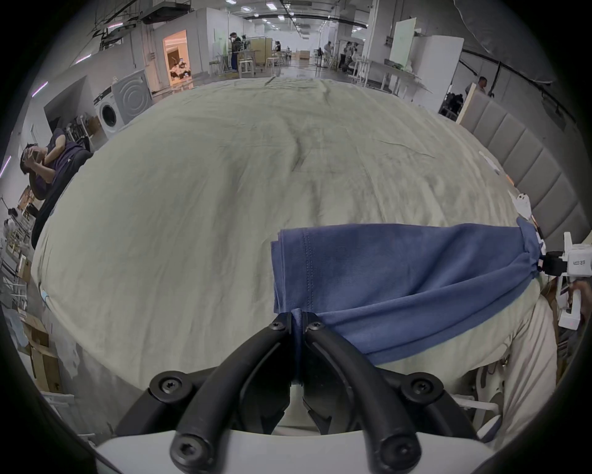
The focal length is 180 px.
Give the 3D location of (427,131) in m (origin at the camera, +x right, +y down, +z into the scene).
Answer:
(0.421, -0.340, 0.388)

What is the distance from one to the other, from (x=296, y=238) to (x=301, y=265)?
2.1 cm

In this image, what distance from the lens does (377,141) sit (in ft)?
0.900

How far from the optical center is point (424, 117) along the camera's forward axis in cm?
50.4

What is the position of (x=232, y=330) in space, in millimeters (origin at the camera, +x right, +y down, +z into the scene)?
(-47, 69, 113)

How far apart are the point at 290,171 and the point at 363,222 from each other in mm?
106

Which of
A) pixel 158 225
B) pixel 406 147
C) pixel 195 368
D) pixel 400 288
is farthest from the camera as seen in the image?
pixel 406 147

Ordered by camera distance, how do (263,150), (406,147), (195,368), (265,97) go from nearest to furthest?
(195,368)
(263,150)
(406,147)
(265,97)

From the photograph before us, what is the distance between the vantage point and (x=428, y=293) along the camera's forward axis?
0.383ft

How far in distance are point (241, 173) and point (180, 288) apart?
0.482 feet

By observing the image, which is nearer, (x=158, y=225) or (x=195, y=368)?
(x=195, y=368)

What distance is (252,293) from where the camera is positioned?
0.130 metres

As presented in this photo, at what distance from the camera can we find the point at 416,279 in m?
0.131

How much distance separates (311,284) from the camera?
0.410 feet

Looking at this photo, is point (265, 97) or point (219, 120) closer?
point (219, 120)

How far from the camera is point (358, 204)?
0.603ft

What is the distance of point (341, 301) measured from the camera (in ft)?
0.405

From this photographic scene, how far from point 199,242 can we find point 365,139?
1.016ft

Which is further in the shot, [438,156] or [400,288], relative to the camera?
[438,156]

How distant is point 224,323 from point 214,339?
0.58 inches

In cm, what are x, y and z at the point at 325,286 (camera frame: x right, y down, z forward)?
(2.2, 3.6, 12.7)

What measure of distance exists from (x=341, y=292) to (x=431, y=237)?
0.368ft

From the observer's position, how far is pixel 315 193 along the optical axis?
7.41 inches
